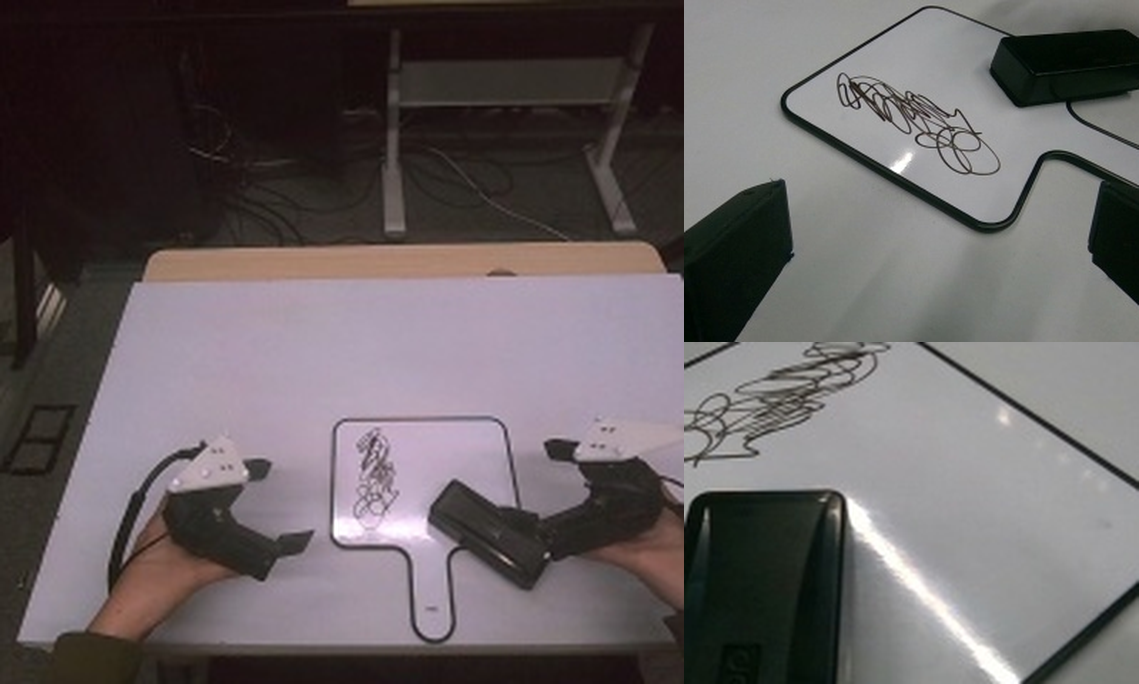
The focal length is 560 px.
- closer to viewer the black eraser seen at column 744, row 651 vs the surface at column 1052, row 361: the black eraser seen at column 744, row 651
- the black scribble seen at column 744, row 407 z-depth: 24cm
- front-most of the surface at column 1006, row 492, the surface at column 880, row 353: the surface at column 1006, row 492
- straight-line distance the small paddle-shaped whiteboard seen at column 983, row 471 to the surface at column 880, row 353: 8cm
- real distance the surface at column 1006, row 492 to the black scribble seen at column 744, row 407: 12cm
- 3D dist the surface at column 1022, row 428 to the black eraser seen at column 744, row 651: 14cm
